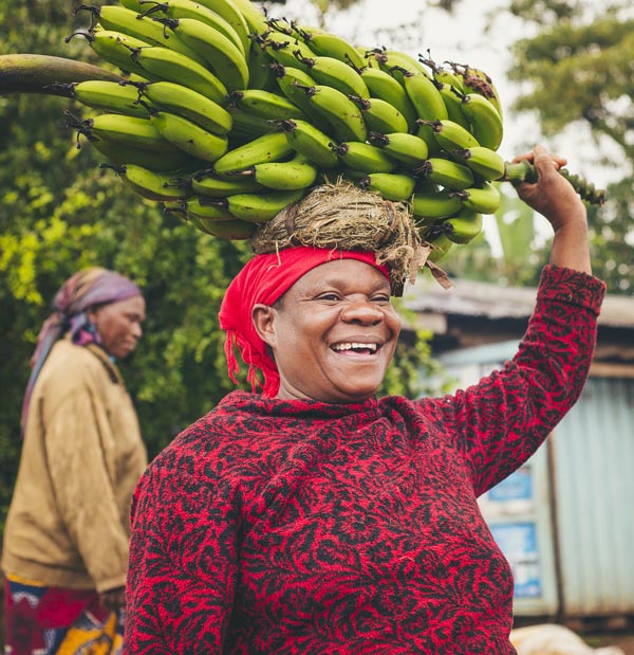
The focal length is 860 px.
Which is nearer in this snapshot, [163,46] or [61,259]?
[163,46]

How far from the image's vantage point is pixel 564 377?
2.38 meters

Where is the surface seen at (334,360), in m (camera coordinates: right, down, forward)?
(0.04, 0.08, 2.10)

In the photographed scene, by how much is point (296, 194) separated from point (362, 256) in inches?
9.0

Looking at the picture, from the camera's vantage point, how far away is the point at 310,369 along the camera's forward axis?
213 cm

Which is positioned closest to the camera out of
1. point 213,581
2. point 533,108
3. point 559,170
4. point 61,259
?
point 213,581

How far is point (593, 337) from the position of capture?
8.05ft

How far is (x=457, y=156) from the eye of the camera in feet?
7.16

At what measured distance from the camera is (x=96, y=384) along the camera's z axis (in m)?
3.99

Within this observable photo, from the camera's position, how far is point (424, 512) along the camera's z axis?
76.3 inches

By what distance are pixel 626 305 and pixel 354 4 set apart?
5.95 metres

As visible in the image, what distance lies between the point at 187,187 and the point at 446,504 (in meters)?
0.97

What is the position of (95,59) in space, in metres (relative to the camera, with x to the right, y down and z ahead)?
(-1.61, -1.94, 6.25)

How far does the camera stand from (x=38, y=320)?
19.1 ft

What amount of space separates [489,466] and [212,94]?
118 centimetres

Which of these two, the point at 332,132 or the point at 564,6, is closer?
the point at 332,132

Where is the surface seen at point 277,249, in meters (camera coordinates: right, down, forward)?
(-0.10, -0.19, 2.13)

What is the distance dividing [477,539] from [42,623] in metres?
2.53

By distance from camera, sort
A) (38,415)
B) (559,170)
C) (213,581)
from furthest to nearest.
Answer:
(38,415), (559,170), (213,581)

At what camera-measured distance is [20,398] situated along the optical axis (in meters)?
5.82

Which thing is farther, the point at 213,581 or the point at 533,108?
the point at 533,108

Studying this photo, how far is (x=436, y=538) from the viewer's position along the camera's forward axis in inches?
74.8

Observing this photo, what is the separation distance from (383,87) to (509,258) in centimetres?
1622
